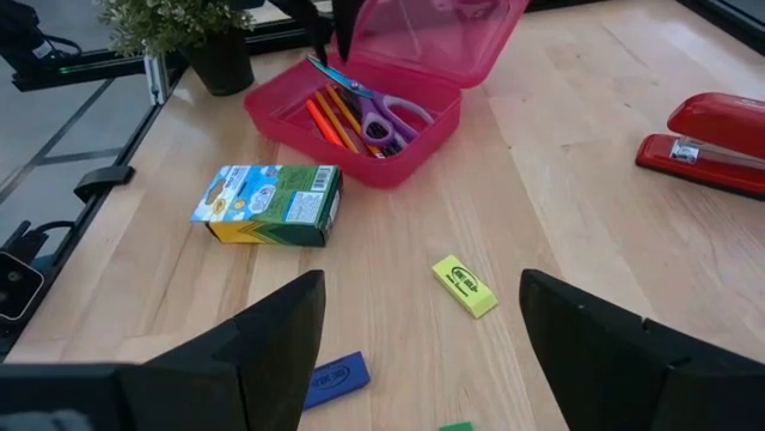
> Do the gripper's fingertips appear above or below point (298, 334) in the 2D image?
The gripper's fingertips appear above point (298, 334) in the 2D image.
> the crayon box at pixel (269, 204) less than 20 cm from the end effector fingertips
no
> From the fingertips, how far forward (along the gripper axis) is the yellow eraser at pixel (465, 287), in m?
Roughly 0.140 m ahead of the tips.
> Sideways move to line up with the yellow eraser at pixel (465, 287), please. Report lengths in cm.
4.7 cm right.
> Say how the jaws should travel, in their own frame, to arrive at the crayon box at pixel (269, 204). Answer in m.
You'd move 0.106 m left, 0.049 m down and 0.210 m forward.
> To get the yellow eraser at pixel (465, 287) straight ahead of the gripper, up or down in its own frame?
Shift down.
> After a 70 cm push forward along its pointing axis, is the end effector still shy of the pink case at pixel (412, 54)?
no
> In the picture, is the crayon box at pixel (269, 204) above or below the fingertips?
In the picture, the crayon box at pixel (269, 204) is above the fingertips.
